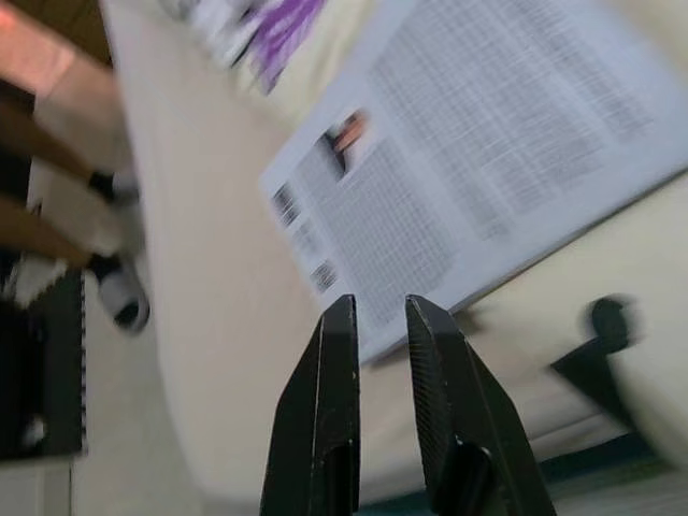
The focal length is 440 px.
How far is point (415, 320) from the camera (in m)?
0.102
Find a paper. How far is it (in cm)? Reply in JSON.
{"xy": [484, 128], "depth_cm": 20.6}
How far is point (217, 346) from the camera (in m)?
0.342
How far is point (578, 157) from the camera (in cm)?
17.9
